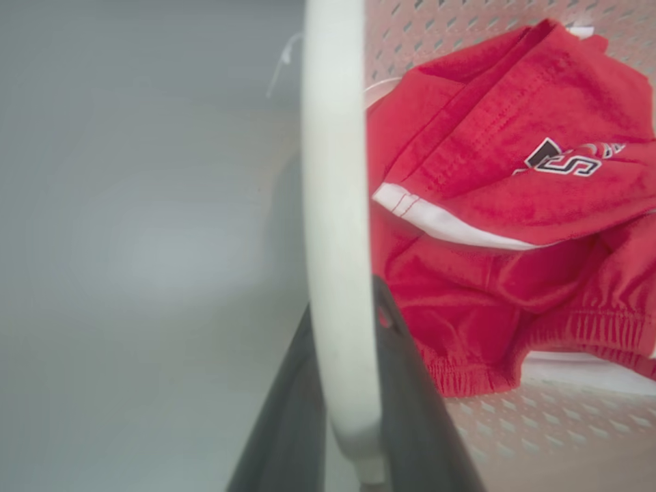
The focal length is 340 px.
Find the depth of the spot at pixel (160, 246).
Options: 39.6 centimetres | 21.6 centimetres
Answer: 21.6 centimetres
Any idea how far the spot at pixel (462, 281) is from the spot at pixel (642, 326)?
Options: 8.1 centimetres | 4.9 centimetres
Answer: 8.1 centimetres
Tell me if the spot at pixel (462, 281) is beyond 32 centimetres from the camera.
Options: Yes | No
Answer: No
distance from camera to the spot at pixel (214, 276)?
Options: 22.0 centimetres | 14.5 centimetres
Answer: 22.0 centimetres
